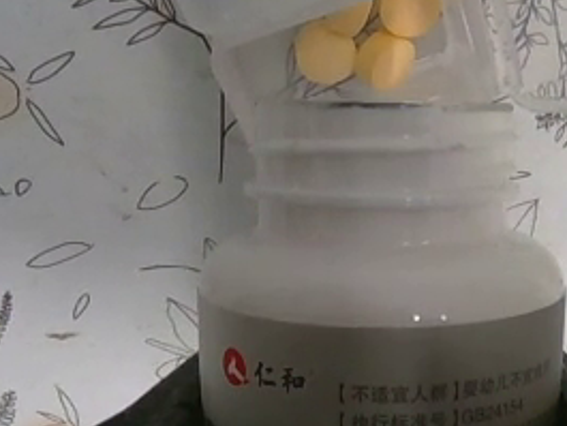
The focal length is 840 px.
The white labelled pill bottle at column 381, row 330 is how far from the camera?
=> approx. 93 mm
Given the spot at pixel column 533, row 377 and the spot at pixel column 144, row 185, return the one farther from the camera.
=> the spot at pixel column 144, row 185
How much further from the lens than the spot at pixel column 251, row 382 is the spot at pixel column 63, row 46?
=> approx. 44 mm
